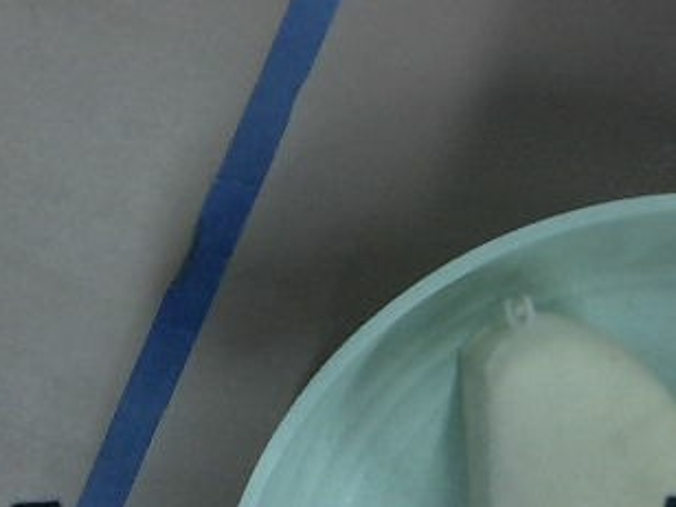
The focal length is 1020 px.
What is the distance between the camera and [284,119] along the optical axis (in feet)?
0.723

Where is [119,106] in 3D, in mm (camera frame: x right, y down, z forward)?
(-48, -32, 219)

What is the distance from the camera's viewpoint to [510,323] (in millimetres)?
216

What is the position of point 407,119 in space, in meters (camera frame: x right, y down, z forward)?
(0.015, -0.029, 0.221)

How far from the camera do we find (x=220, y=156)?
8.72 inches

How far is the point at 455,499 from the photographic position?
0.235m

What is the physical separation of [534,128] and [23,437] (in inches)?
5.28

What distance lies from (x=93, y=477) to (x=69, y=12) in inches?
4.14

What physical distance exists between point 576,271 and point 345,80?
0.063 metres

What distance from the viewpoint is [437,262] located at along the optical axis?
22.8 cm

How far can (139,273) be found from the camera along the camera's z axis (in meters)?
0.226

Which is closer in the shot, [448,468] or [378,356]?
[378,356]

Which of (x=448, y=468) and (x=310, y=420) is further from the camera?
(x=448, y=468)

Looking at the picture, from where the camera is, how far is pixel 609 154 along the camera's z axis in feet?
0.736

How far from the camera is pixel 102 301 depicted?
227 millimetres

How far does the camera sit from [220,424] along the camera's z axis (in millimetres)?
233

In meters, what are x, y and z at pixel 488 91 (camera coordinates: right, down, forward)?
(0.033, -0.035, 0.221)

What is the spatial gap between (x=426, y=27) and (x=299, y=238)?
0.177 feet

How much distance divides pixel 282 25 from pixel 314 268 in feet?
0.178

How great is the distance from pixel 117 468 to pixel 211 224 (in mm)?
60
